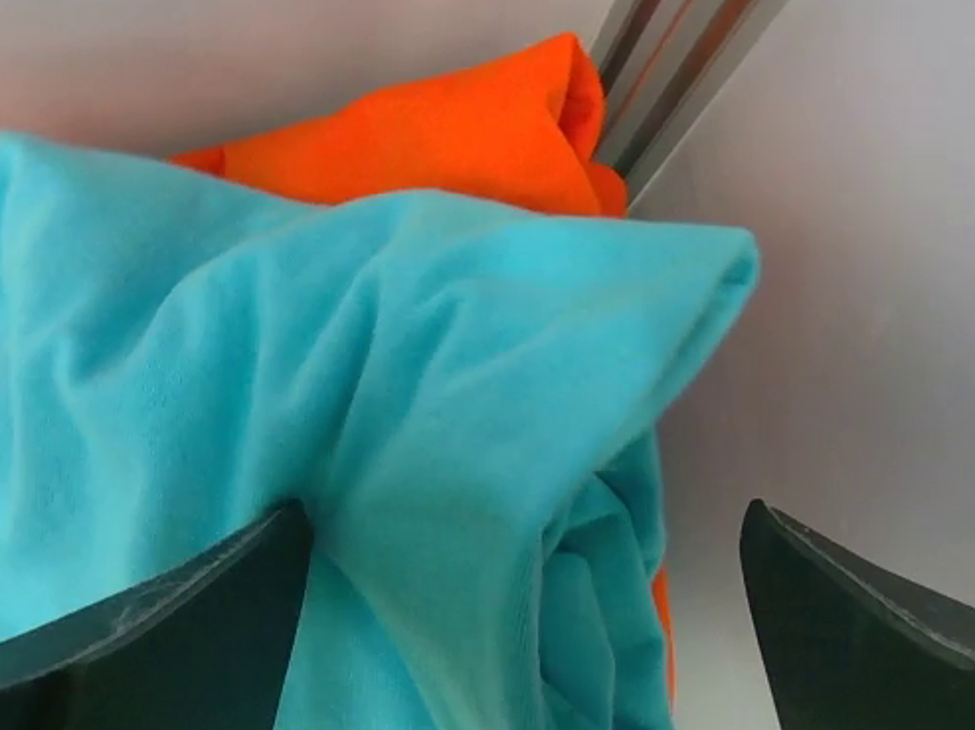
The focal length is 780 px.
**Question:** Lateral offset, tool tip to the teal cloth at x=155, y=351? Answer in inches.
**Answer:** left 2.8 inches

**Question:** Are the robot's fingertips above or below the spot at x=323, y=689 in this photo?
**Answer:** above

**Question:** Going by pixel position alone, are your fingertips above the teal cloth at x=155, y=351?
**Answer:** no

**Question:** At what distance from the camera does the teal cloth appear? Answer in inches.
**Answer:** around 5.8 inches

